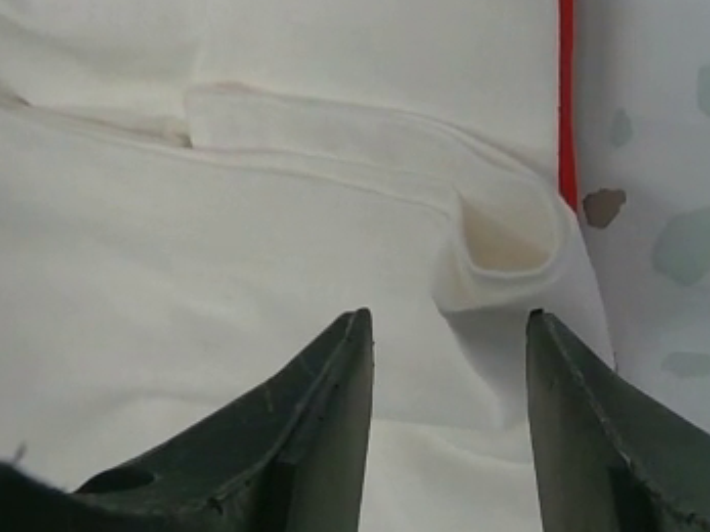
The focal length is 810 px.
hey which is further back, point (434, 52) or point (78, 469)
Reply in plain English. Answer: That's point (78, 469).
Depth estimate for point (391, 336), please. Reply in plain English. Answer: Close to 0.203 m.
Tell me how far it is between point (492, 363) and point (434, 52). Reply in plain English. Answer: Approximately 0.073 m.
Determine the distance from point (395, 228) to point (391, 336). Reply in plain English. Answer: That's roughly 0.028 m.
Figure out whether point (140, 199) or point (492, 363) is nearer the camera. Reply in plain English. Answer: Going with point (492, 363).
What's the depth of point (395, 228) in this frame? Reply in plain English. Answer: Its depth is about 0.194 m.
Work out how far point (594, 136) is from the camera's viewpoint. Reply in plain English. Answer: Approximately 0.178 m.
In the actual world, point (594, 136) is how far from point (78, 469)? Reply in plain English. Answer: Roughly 0.185 m.
